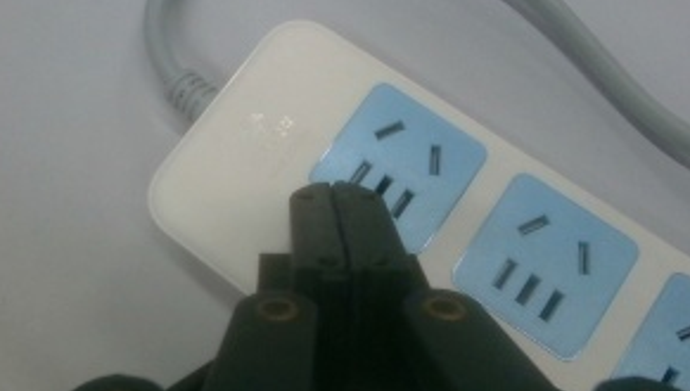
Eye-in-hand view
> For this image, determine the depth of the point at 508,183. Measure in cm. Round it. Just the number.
13
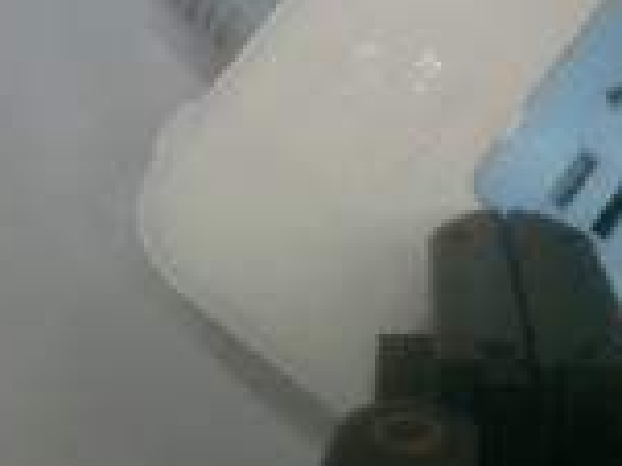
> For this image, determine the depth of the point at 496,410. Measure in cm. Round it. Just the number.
7
